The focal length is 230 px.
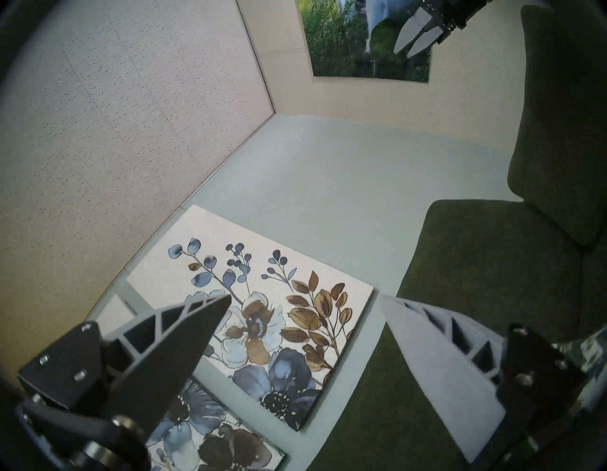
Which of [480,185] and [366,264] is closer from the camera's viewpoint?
[366,264]

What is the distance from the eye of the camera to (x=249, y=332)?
0.939 m

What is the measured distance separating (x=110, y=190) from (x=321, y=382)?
146.4 centimetres

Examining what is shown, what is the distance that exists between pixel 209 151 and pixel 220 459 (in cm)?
179.0

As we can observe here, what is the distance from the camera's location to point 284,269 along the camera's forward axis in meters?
1.077

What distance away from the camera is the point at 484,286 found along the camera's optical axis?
479 mm

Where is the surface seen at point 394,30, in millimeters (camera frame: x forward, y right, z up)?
(1086, 516, 1154)

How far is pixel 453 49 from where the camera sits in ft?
3.295

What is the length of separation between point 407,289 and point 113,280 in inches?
65.34

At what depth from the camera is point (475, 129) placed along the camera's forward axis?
1.265 m

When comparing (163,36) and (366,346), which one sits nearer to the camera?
(366,346)

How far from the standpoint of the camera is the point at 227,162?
175.1 centimetres

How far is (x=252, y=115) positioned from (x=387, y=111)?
1088 millimetres

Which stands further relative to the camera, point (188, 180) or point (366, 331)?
point (188, 180)

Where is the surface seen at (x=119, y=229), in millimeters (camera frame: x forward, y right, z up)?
(1282, -1127, 42)

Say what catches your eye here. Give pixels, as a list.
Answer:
- cushion (591, 348)

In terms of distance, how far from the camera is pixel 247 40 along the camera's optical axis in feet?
5.113

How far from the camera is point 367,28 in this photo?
44.88 inches
